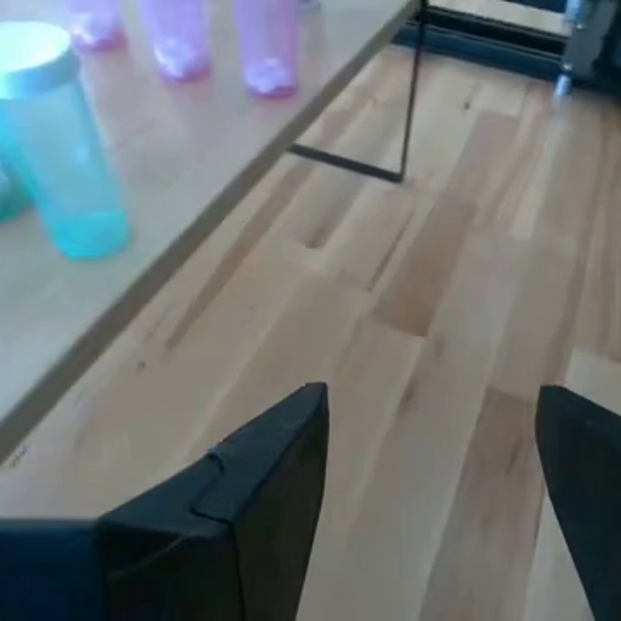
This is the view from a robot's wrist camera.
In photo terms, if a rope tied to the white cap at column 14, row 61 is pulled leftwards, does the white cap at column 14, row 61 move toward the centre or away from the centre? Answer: Away from the centre.
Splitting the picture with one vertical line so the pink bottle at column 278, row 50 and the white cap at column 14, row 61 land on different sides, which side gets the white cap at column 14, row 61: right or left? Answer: Left.
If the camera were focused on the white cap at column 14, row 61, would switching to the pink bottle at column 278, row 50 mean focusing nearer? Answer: No.
